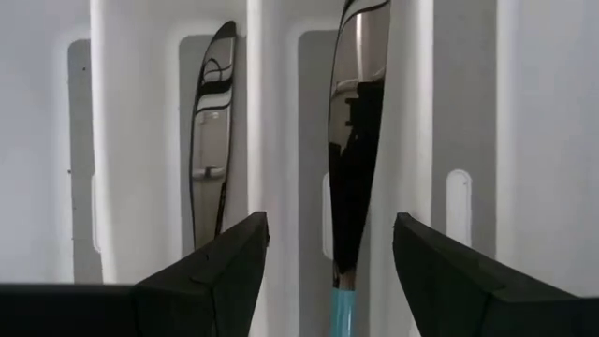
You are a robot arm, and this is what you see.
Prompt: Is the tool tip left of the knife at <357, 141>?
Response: yes

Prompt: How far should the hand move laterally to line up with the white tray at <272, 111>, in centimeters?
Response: left: 2.2 centimeters

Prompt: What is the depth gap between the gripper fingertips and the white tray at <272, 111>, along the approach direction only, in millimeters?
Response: 33 millimeters

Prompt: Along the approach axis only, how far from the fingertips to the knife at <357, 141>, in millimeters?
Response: 18 millimeters

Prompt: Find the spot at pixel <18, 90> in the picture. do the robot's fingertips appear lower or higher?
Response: lower

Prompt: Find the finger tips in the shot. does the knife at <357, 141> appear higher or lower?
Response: higher

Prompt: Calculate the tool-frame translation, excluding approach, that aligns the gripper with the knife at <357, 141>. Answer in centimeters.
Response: right: 1.2 centimeters, up: 2.4 centimeters

